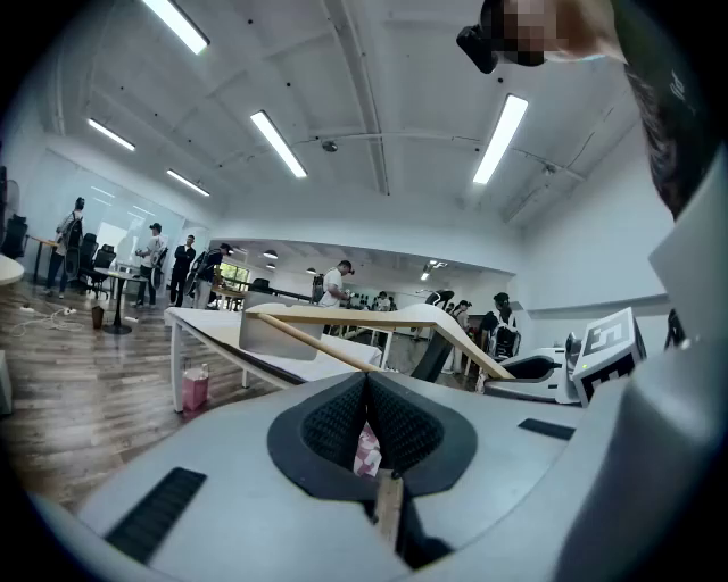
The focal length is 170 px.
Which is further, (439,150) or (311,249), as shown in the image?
(311,249)

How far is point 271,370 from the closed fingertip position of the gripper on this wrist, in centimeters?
64.2

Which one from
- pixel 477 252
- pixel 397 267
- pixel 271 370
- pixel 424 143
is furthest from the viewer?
pixel 397 267

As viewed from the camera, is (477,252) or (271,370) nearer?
(271,370)

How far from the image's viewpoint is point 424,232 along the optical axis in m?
3.454

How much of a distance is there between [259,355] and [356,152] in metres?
3.700

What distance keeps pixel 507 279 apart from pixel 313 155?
526.0 cm

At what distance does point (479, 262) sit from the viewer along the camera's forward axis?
124.05 inches

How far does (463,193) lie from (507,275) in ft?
6.730

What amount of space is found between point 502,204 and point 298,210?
486.8 centimetres

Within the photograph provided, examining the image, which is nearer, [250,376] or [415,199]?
[250,376]

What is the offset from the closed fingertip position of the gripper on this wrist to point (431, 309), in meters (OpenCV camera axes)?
(0.096, -0.023, 0.145)

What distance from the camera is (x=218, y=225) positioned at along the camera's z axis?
484.5 centimetres

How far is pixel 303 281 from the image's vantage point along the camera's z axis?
5.859 m

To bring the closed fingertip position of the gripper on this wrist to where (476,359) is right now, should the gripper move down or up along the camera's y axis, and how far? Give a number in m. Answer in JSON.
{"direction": "down", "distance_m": 0.050}

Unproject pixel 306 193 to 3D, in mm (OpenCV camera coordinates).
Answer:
(-1557, -2599, 4143)

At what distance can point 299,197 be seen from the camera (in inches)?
164.37

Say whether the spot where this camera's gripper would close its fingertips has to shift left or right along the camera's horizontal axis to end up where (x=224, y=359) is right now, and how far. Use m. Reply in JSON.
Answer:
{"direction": "left", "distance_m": 1.963}

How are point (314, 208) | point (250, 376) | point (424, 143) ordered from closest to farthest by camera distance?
point (250, 376) < point (424, 143) < point (314, 208)

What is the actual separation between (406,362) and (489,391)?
4266 mm

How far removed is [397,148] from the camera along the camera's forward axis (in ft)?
8.105

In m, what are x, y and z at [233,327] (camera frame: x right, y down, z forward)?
(-0.859, 0.251, 0.957)

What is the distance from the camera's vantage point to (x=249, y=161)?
333.4cm

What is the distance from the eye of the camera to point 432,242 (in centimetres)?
339.7

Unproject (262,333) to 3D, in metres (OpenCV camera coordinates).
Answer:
(-0.451, 0.193, 0.680)

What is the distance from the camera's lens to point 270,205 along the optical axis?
4374mm

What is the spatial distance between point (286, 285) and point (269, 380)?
6.051 m
